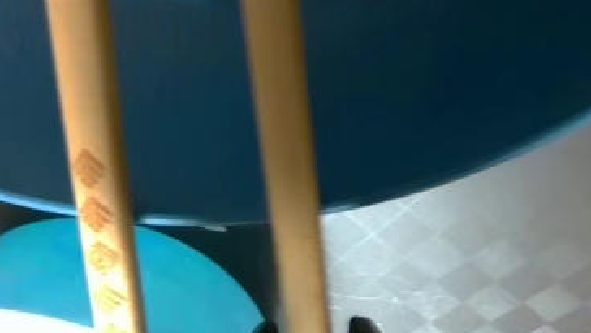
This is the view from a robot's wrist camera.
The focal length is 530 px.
What depth would a depth sensor at the camera report for the point at (182, 99)? Give it in m. Roughly is fine. Just the number.
0.10

In this picture, how far from the camera is the point at (590, 43)? Give it in m. Roughly is fine. Just the number.
0.08

Who's farther from the camera here, the point at (8, 116) or the point at (448, 250)?
point at (448, 250)

Kindly provide the distance between the point at (182, 99) and the point at (8, 116). Give it in m. Roughly is fine. Just the number.
0.03

Which of the point at (557, 103) or the point at (416, 213) is the shorter distance from the camera?
point at (557, 103)

Please tell me the depth of the point at (7, 23) as seen from the camera. Give it in m. Roughly is fine. Just the number.
0.10

How far is it from the point at (7, 23) over to the point at (448, 250)? Give it in m. Roughly is fine. Just the number.
0.12

